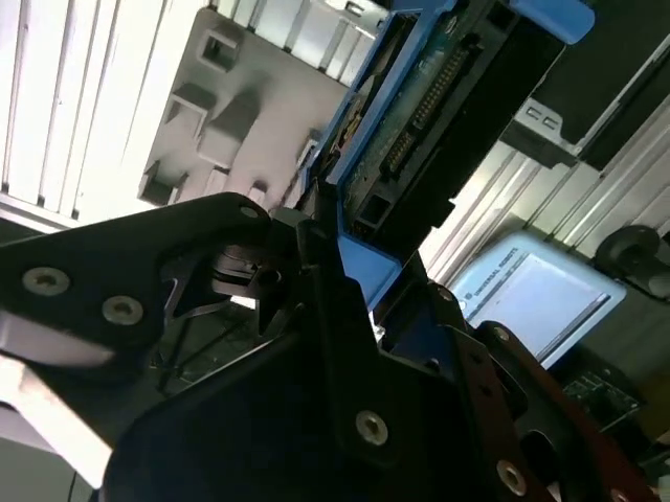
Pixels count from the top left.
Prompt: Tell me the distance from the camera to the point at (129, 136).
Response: Approx. 46.1 cm.

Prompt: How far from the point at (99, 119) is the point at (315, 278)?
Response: Approx. 46.0 cm.

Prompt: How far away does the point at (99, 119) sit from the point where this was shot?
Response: Approx. 45.0 cm.

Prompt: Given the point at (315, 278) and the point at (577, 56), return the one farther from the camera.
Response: The point at (577, 56).

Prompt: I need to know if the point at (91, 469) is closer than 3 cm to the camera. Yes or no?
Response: No.

